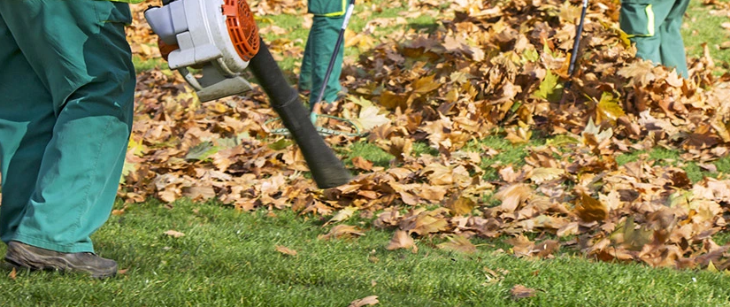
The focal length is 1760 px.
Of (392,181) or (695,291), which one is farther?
(392,181)

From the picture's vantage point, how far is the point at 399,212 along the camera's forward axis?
9702 millimetres

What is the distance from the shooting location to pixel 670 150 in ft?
38.0

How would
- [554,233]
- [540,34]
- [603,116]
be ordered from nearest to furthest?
1. [554,233]
2. [603,116]
3. [540,34]

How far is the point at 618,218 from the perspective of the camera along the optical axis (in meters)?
8.96

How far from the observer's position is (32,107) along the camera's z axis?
21.7 ft

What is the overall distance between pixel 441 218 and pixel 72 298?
3427mm

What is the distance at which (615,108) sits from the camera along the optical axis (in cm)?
1237

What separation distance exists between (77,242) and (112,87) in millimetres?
581

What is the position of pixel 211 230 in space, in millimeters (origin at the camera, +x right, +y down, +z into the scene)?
(-771, 385, 8837)

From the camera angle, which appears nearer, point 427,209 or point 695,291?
point 695,291

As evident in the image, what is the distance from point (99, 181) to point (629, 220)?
111 inches

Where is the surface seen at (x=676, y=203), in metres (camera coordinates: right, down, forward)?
(1.60, 0.26, 9.02)

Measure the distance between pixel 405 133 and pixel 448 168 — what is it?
1.85 meters

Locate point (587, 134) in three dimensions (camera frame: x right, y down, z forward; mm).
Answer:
(1500, -125, 11845)

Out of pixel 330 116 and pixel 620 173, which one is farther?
pixel 330 116

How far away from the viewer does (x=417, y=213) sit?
952cm

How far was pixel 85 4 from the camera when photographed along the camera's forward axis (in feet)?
20.2

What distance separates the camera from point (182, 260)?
746 cm

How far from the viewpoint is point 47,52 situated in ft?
20.4

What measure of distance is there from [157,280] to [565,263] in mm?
2065

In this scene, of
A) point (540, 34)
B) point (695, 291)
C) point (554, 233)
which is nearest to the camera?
point (695, 291)

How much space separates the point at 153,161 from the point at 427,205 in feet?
8.40
